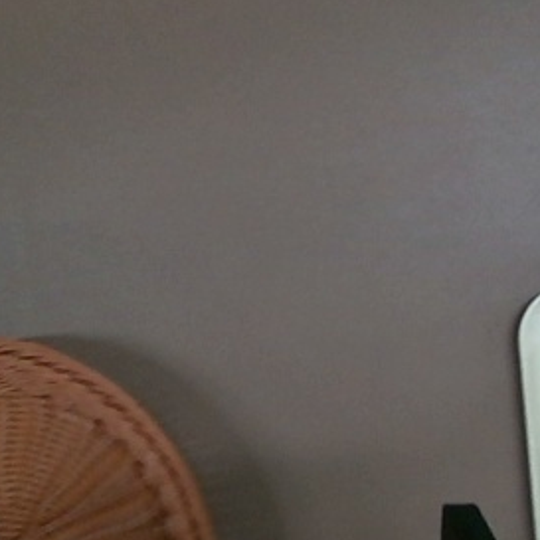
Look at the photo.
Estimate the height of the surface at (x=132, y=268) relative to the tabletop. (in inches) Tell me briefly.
Relative to the tabletop, the height of the surface at (x=132, y=268) is 0.0 in.
